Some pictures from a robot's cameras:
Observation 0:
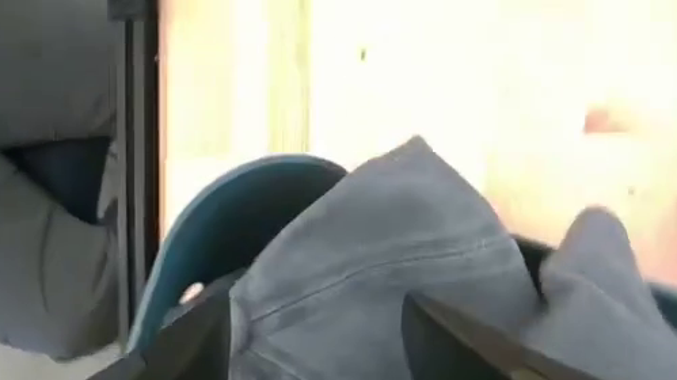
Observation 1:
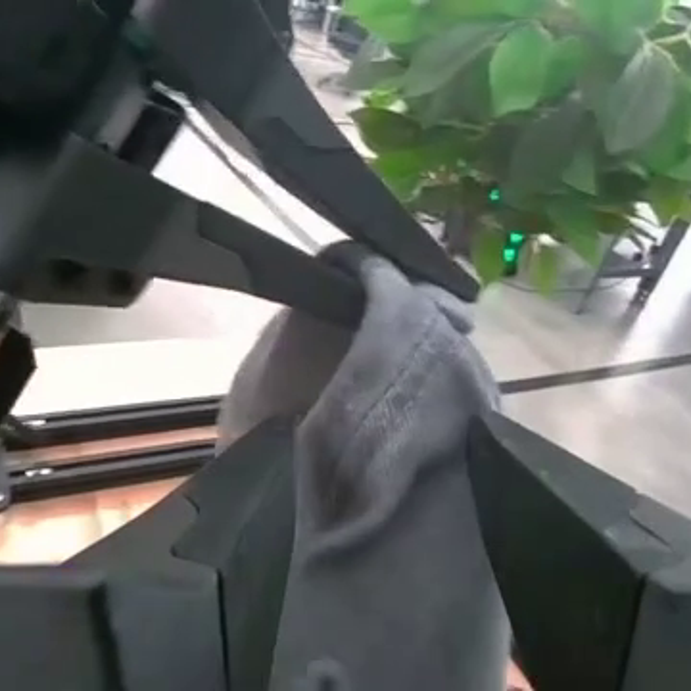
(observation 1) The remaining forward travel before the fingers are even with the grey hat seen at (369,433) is one centimetre.
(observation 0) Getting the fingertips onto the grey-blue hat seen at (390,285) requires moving two centimetres right, zero centimetres up and one centimetre forward.
